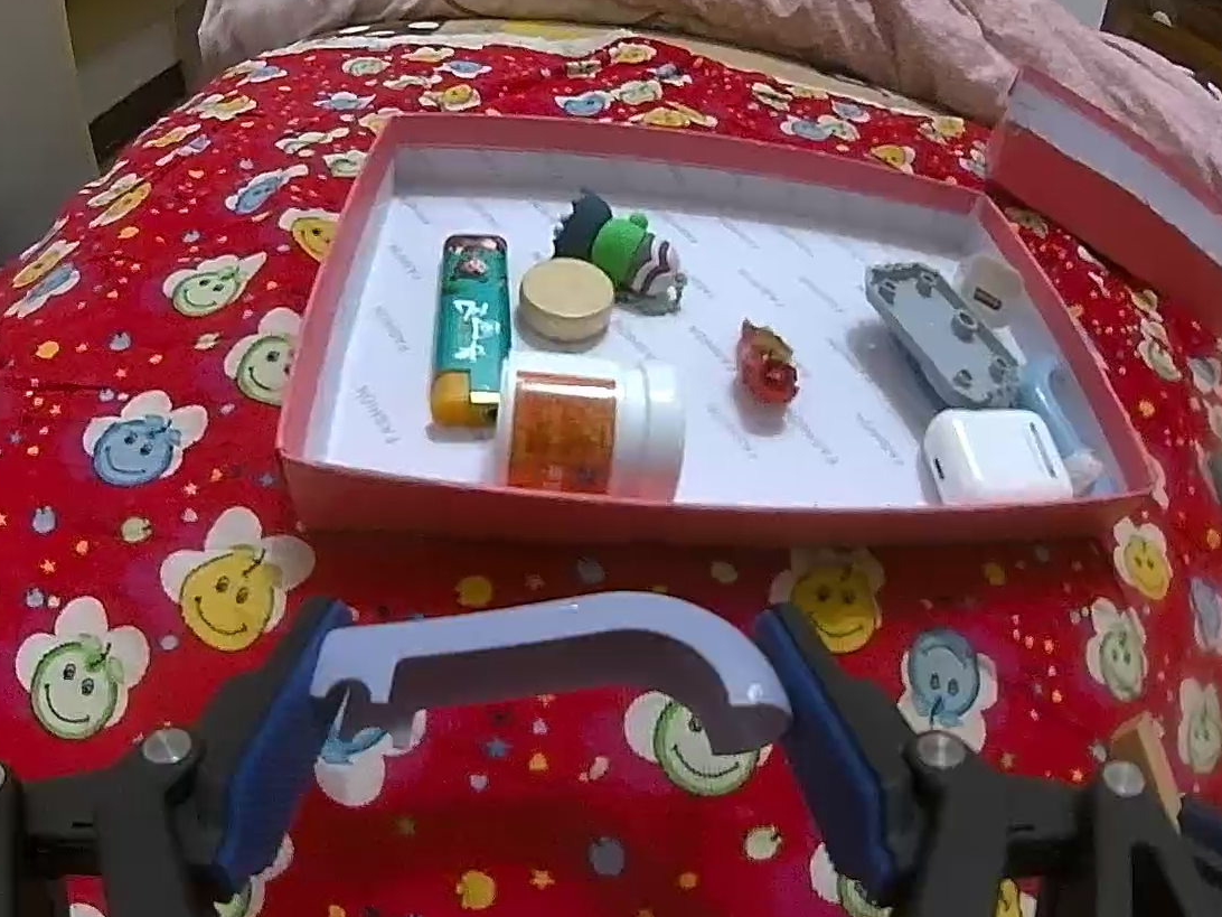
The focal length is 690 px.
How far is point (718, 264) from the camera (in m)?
0.257
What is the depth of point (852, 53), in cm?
61.1
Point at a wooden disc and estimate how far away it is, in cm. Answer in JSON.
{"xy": [566, 298], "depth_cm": 21.8}
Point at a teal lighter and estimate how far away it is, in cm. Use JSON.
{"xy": [473, 334], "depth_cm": 20.6}
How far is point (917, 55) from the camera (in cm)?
58.8
